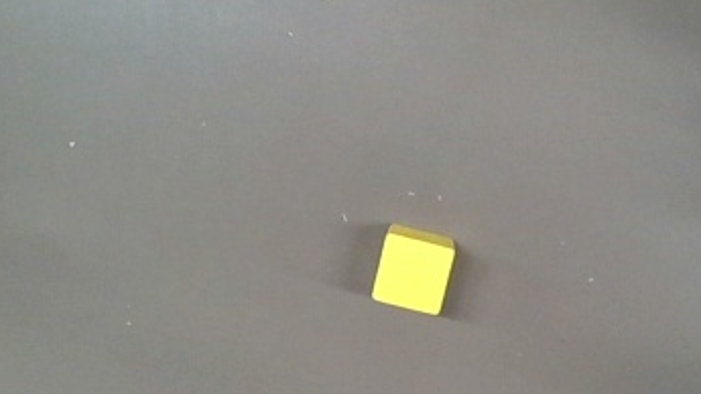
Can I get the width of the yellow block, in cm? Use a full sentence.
The span of the yellow block from edge to edge is 4.9 cm.
